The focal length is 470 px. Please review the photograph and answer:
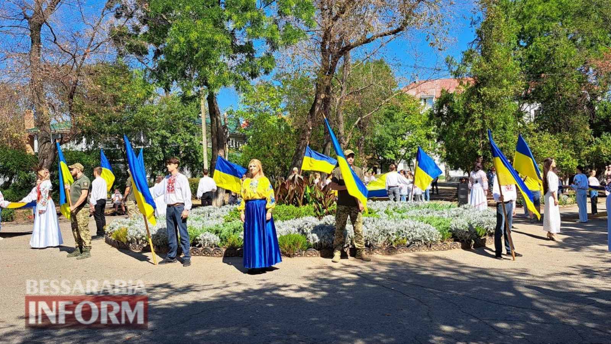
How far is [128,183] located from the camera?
14.7 metres

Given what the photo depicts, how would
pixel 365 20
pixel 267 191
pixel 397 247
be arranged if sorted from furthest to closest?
pixel 365 20 > pixel 397 247 > pixel 267 191

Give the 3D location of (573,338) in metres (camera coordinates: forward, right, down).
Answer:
(4.39, 2.48, 1.54)

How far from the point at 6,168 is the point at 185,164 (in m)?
17.2

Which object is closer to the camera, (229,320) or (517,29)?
(229,320)

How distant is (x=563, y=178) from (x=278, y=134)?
53.6ft

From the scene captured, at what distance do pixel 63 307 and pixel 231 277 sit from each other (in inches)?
90.9

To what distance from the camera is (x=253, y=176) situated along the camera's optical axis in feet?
24.6

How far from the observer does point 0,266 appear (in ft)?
27.2

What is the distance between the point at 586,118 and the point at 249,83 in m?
20.0

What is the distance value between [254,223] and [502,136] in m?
18.3

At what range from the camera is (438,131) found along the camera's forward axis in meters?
26.9

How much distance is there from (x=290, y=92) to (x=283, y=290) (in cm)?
2809

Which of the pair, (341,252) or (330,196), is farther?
(330,196)

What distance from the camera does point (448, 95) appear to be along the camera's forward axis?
82.6 feet

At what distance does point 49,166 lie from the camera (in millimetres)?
18906

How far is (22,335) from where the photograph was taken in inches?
182

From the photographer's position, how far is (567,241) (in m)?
10.3

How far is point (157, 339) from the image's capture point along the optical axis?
14.7ft

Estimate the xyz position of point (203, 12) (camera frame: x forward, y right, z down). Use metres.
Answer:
(15.46, -3.31, -5.20)

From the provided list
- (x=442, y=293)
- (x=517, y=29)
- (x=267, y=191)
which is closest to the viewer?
(x=442, y=293)

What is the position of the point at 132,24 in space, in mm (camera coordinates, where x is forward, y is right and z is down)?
(18172, -6629, -5657)

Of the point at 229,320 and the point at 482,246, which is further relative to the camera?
the point at 482,246
